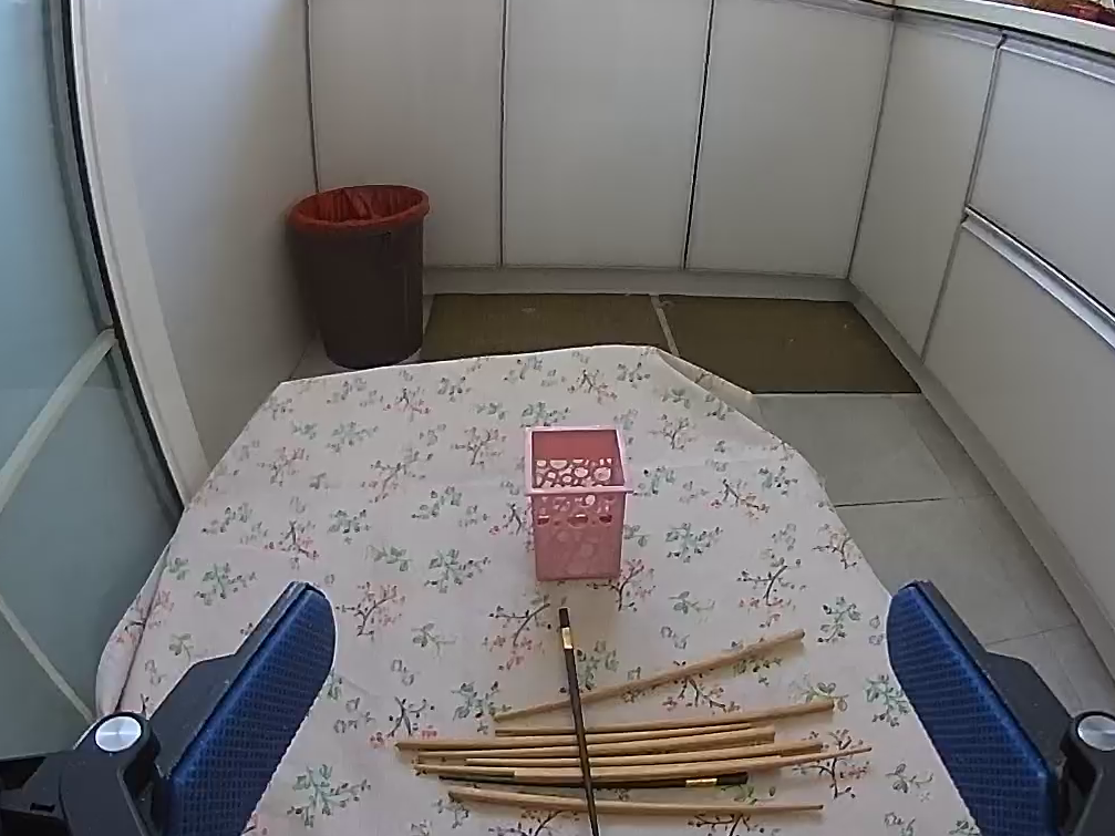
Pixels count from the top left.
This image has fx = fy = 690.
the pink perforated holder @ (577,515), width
70 mm

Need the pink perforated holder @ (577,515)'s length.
124 mm

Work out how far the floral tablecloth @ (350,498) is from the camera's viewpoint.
599 mm

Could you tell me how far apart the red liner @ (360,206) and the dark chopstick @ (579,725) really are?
1162 mm

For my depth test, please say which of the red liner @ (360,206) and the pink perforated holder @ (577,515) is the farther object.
the red liner

